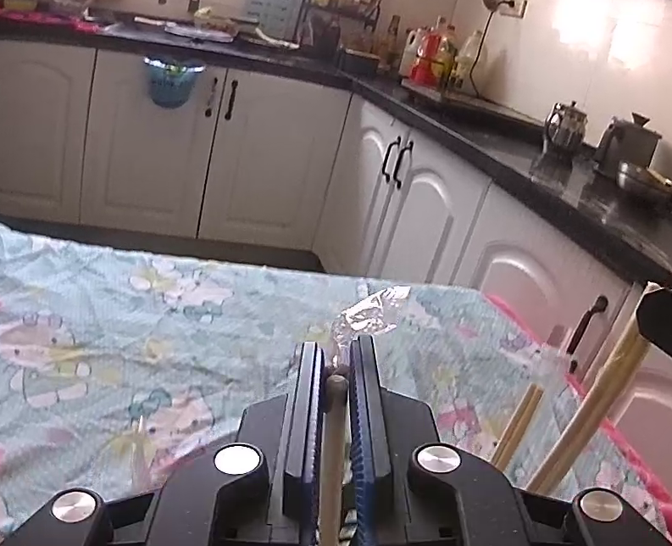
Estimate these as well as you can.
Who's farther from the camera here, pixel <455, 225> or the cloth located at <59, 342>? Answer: pixel <455, 225>
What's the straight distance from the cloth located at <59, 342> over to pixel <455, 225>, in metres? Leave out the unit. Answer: 0.816
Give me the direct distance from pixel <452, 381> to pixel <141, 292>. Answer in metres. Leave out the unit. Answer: 0.350
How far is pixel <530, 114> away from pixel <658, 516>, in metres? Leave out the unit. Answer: 1.490
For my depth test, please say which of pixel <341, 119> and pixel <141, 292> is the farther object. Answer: pixel <341, 119>
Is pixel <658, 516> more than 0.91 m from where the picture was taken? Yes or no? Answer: No.
